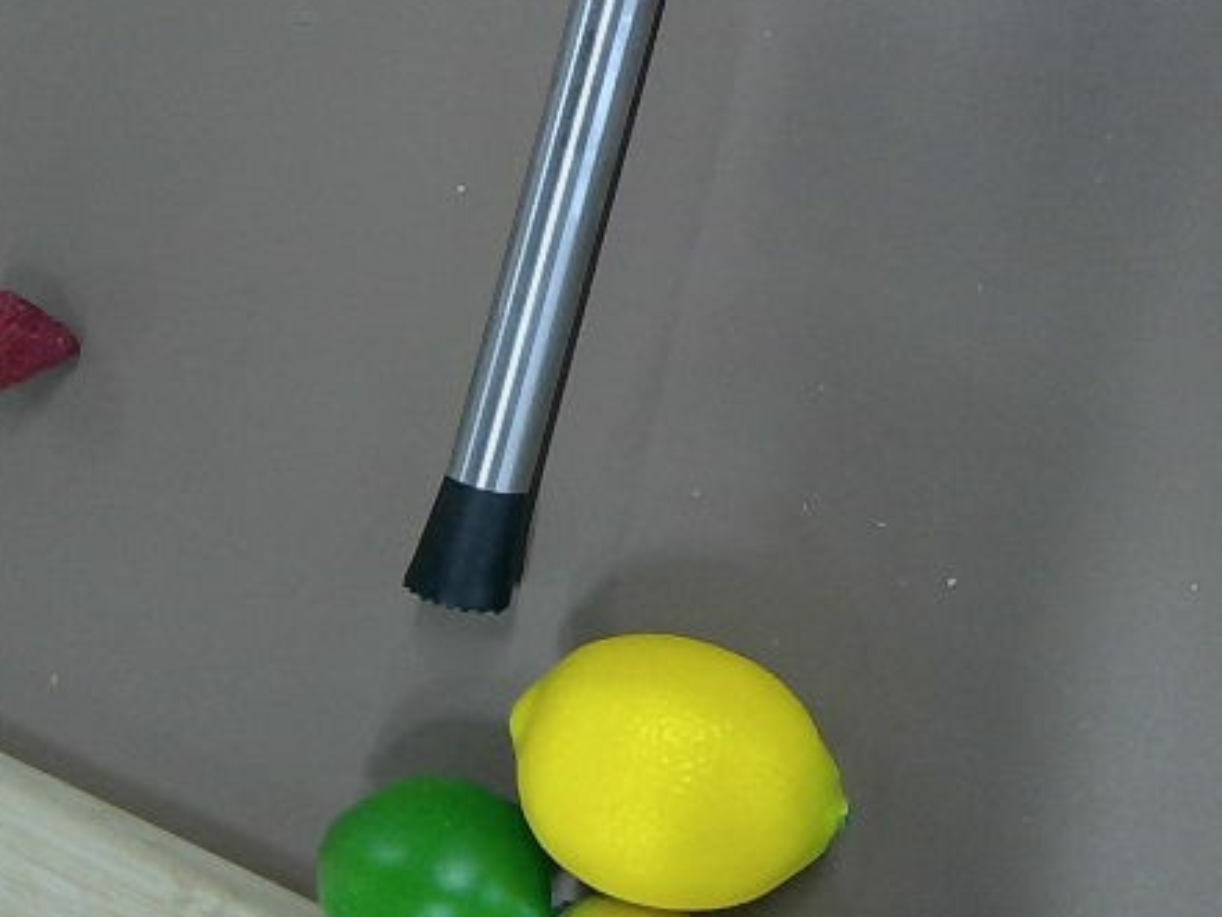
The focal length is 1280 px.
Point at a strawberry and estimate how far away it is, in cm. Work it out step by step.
Position in the image: (6, 342)
Edges: (16, 295), (16, 383)
Size in pixels = 383 − 295 = 88 px
Real size ≈ 2.9 cm
Distance from the camera = focal length × real size / size in pixels = 1280 × 2.9 / 88 = 42.2 cm
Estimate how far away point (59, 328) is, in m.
0.43
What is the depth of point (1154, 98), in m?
0.35
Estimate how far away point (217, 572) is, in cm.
41.6
